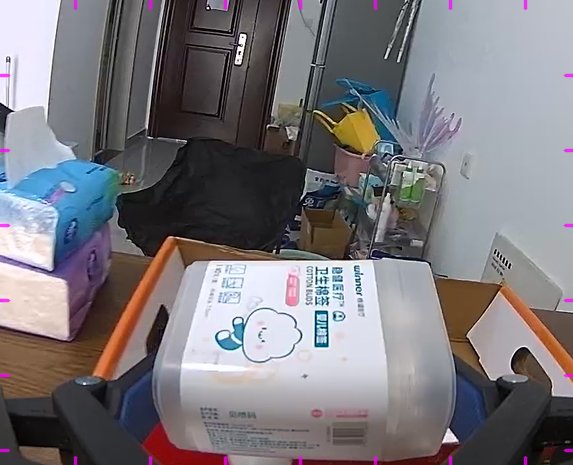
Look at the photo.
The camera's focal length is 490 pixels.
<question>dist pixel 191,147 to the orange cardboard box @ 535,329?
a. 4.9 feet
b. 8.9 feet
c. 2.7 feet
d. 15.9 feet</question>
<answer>a. 4.9 feet</answer>
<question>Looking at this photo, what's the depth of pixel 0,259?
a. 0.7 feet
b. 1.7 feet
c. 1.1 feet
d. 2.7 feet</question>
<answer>c. 1.1 feet</answer>
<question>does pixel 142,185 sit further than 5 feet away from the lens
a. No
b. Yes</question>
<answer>b. Yes</answer>
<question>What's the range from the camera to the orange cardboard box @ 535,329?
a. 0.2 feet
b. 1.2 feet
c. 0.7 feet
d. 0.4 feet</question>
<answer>b. 1.2 feet</answer>
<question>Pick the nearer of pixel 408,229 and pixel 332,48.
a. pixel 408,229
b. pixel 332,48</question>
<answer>a. pixel 408,229</answer>
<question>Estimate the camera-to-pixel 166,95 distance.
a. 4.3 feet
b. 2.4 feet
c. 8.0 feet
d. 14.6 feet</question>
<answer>d. 14.6 feet</answer>
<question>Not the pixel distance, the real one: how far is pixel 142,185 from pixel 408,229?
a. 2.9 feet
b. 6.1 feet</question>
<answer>b. 6.1 feet</answer>
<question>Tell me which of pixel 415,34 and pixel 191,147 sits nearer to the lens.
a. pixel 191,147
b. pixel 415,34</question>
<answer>a. pixel 191,147</answer>
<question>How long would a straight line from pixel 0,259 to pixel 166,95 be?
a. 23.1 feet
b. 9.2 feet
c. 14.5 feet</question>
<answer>c. 14.5 feet</answer>
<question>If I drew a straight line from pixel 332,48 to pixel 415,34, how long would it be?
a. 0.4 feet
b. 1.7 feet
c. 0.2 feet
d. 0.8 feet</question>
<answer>b. 1.7 feet</answer>
